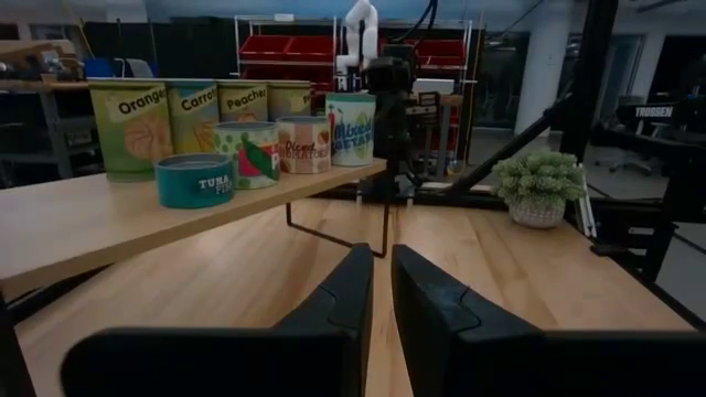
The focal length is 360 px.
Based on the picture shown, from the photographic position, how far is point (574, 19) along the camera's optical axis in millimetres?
3970

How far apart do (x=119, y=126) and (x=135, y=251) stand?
16.6cm

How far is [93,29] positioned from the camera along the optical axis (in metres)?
3.532

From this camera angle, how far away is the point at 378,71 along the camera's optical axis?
0.591 m

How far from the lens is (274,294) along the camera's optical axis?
16.93 inches

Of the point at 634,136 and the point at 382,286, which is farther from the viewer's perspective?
the point at 634,136

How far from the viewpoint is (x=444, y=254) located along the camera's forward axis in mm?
545

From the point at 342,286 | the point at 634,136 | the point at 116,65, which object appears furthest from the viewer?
the point at 116,65

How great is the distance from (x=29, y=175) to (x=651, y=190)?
5463mm

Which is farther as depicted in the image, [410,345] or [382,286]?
[382,286]

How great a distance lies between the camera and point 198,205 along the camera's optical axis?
29.2cm

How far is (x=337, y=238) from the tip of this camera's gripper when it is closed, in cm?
47.5

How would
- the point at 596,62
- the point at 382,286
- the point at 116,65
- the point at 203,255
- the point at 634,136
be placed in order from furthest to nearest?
the point at 116,65, the point at 634,136, the point at 596,62, the point at 203,255, the point at 382,286

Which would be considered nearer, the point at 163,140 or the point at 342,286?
the point at 342,286

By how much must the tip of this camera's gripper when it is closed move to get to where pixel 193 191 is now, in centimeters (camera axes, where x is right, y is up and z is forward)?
(-14.2, 2.7, 18.0)

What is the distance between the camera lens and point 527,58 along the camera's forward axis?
4121 millimetres

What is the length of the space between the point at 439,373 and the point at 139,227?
9.91 inches

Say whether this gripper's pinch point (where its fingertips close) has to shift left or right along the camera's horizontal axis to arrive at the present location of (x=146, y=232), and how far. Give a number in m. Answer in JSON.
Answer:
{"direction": "left", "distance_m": 0.155}

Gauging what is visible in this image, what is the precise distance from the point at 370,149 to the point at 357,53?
207.3cm

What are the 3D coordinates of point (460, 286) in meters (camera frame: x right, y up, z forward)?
(0.023, -0.018, 0.077)

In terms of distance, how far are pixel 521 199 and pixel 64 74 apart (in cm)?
373.6

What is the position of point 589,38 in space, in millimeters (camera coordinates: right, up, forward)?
(413, 288, 623)

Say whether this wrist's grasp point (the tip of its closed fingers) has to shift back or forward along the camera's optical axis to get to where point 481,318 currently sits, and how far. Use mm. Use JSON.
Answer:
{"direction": "back", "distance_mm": 47}

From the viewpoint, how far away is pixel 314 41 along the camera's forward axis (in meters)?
3.507

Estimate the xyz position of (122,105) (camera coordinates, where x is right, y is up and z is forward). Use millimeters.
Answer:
(-220, 91, 335)

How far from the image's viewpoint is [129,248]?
0.235 m

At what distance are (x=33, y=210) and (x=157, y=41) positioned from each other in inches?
158.49
